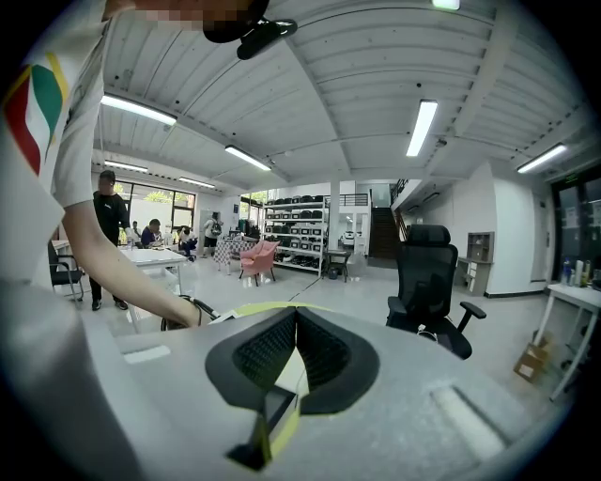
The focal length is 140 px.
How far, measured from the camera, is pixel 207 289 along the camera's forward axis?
2.15 meters

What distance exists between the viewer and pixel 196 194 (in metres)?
4.60

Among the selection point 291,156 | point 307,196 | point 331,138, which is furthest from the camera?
point 307,196

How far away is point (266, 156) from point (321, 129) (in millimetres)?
1502

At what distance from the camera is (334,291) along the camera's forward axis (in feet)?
8.05

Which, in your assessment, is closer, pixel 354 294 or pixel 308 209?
pixel 354 294

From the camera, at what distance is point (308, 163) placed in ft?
10.71

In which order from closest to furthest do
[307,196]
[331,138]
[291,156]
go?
[331,138], [291,156], [307,196]

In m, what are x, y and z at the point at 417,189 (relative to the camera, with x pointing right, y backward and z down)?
(3.565, -3.396, -1.454)

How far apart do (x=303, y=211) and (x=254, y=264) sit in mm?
1855

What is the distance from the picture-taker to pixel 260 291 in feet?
7.61

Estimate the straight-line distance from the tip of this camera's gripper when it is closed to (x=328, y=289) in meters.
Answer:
2.65

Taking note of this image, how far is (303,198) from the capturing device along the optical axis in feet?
11.94

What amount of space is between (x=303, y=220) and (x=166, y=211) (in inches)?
199.53

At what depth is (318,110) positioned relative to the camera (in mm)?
1461

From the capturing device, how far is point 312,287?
264.3 cm

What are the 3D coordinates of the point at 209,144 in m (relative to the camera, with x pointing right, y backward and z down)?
(-1.812, -2.326, -1.923)

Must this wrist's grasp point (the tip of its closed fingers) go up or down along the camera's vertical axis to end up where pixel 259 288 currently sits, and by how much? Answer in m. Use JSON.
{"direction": "down", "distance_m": 0.871}

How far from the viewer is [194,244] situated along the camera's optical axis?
3975mm

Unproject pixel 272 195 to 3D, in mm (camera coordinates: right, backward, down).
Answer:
(-1032, -5578, -1703)

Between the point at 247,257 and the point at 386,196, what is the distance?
5740 millimetres

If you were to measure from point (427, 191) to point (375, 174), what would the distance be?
234.0cm

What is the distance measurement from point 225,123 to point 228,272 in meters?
2.90

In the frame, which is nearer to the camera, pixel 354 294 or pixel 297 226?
pixel 354 294

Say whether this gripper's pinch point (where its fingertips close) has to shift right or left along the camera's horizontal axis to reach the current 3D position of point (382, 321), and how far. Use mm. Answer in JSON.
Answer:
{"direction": "right", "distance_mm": 1119}

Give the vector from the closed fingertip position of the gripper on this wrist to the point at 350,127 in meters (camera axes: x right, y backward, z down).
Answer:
(0.849, -1.758, -1.827)

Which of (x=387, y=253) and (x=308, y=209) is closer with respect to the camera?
(x=308, y=209)
